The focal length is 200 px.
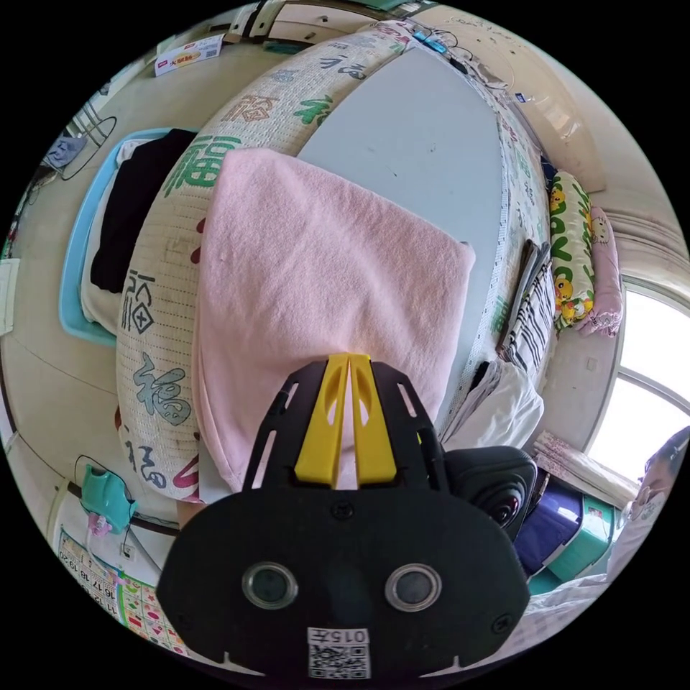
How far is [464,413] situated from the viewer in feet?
1.557

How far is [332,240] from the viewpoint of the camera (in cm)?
15.9

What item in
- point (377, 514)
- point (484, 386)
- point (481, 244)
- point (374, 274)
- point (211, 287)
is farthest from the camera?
point (484, 386)

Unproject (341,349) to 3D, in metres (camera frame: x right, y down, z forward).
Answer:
(-0.006, -0.002, 0.180)

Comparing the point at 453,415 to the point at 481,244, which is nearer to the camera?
the point at 481,244

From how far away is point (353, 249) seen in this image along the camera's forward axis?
0.169 metres

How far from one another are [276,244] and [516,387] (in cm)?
54.9

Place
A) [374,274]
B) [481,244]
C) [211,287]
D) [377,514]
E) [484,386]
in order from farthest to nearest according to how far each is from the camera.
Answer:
[484,386], [481,244], [374,274], [211,287], [377,514]

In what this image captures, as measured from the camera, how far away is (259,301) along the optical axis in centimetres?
14.8

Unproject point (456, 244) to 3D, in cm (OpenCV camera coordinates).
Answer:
(12.4, -12.3, 19.4)

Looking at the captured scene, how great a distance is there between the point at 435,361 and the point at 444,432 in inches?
14.20

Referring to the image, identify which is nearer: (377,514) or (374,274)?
(377,514)

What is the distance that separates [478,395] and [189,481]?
65.4cm

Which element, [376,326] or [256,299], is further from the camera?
[376,326]

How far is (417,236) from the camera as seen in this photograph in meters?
0.183

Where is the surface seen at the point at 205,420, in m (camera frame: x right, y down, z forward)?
(-0.161, 0.077, 0.185)

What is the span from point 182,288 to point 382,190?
0.301 metres

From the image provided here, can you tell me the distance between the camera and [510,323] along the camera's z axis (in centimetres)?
46.5

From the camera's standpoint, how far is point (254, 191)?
0.122 m

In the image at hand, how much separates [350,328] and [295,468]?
135 mm

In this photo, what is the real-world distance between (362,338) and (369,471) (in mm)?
136

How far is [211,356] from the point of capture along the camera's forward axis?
167mm

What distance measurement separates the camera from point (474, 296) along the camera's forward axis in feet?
1.254
